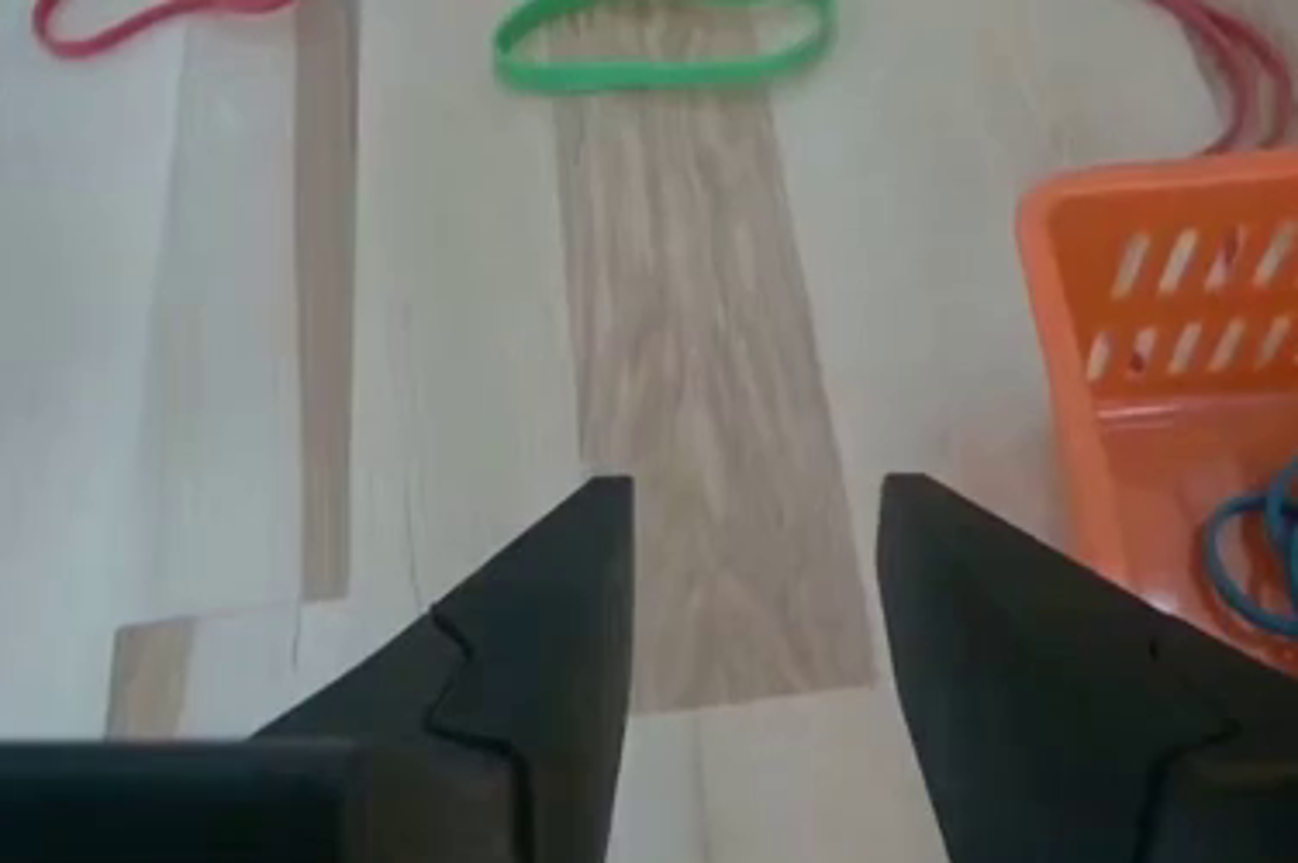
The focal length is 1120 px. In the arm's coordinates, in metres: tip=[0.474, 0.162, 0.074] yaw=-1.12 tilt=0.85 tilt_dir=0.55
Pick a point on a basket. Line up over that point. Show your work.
Basket: at (1265, 284)
Spot straight below the gripper: (780, 679)
Error right in the picture ≈ 0.078 m
Error up in the picture ≈ 0.051 m
Picture right, in the arm's axes = (cos(yaw), sin(yaw)) = (cos(-1.12), sin(-1.12)) = (0.436, -0.900)
Picture up, in the arm's axes = (-sin(yaw), cos(yaw)) = (0.900, 0.436)
Move = error right * picture right + error up * picture up = 0.078 * (0.436, -0.900) + 0.051 * (0.900, 0.436) = (0.080, -0.048) m
Target = tip + move = (0.474, 0.162) + (0.080, -0.048) = (0.554, 0.114) m
Distance to move = sqrt(0.080^2 + (-0.048)^2) = 0.093 m
Lined up already (within 0.02 m)? 0.093 >= 0.02, so no
